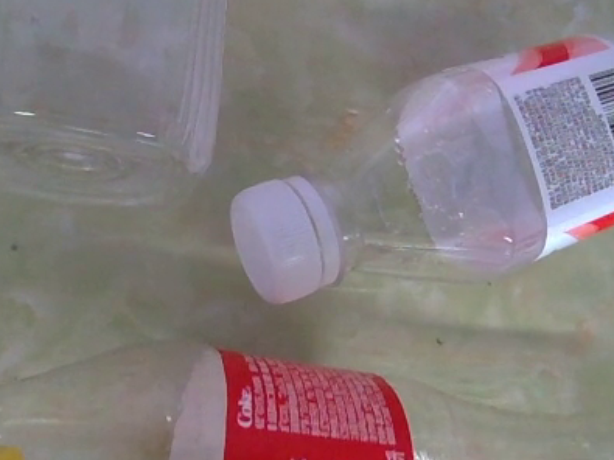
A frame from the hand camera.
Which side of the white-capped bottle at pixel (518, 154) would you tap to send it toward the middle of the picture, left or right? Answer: right
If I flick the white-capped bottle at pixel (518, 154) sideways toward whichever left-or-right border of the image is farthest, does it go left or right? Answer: left
